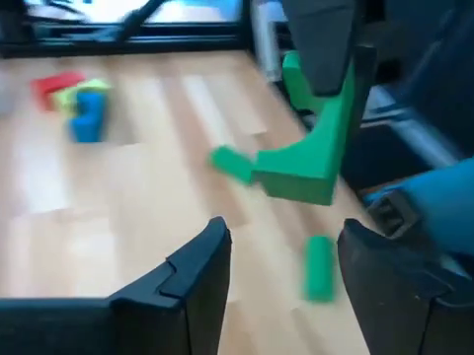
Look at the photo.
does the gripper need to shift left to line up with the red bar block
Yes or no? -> yes
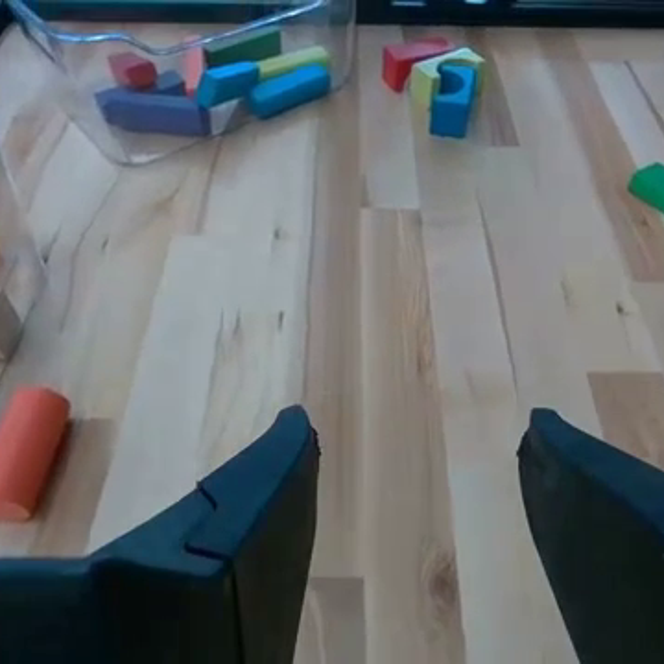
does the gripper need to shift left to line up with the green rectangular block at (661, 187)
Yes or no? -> no
